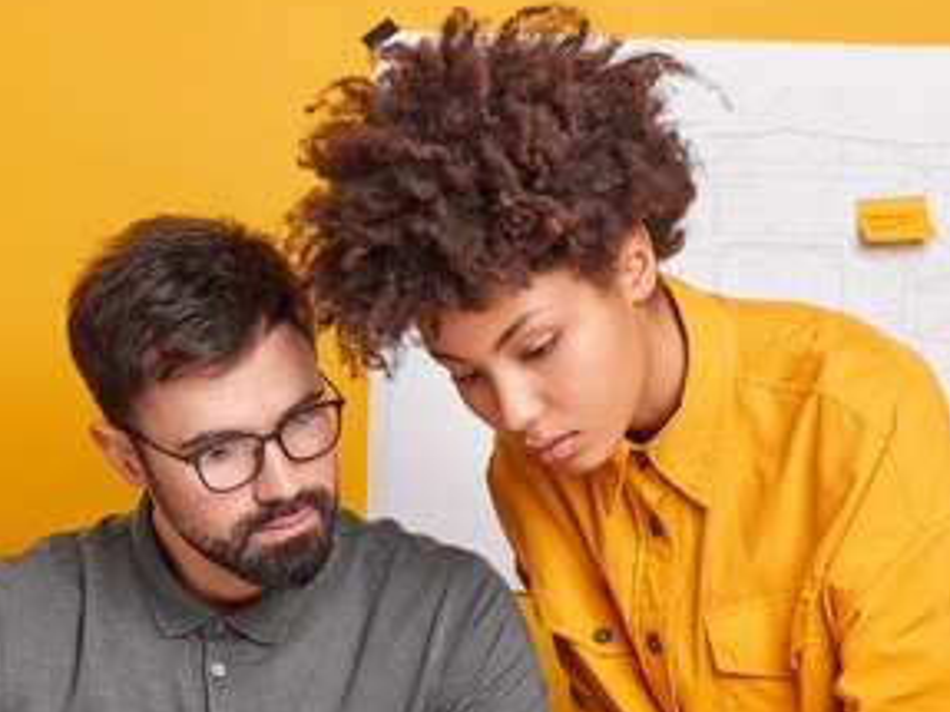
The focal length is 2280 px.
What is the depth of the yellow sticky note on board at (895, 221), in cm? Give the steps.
Endpoints: (855, 224), (934, 219)
Real size: about 10.4 cm
Size in pixels = sqrt((934 - 855)^2 + (224 - 219)^2) = 79 px
Distance from the camera = focal length * real size / size in pixels = 2280 * 10.4 / 79 = 300.2 cm
